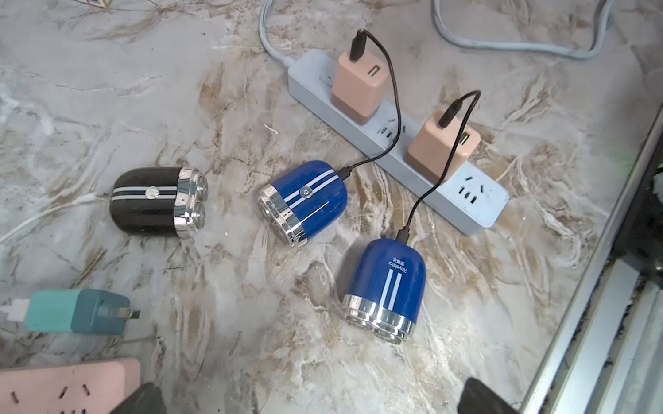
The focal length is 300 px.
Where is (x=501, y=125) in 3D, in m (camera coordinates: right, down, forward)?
(0.181, -0.080, 0.341)

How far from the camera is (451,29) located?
0.389 metres

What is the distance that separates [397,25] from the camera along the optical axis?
0.380 metres

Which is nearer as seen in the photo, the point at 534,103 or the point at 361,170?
the point at 361,170

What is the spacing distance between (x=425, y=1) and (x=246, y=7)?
22.5cm

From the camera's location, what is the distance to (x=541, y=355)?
25.3 cm

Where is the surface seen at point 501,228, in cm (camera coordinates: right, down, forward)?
(15.9, 2.0, 29.3)

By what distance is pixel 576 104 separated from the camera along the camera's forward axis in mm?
368

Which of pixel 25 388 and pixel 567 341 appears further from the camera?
pixel 567 341

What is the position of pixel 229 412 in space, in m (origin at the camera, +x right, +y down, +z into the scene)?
(-0.074, 0.139, 0.201)

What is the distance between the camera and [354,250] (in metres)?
0.262

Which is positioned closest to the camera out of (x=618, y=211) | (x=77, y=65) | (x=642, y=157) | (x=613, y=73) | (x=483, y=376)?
(x=483, y=376)

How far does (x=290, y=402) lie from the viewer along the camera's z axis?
0.210 m

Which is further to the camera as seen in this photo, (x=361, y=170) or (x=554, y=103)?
(x=554, y=103)

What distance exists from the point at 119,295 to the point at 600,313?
399mm

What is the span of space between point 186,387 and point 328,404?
0.105m

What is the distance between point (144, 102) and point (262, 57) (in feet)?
0.427

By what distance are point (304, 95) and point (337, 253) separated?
0.149m

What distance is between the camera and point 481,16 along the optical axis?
1.329 feet

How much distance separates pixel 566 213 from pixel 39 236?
476mm

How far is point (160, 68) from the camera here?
1.006ft

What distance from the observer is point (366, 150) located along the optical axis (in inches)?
11.60

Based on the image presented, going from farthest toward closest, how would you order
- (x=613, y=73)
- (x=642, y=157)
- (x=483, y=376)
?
(x=613, y=73) > (x=642, y=157) > (x=483, y=376)
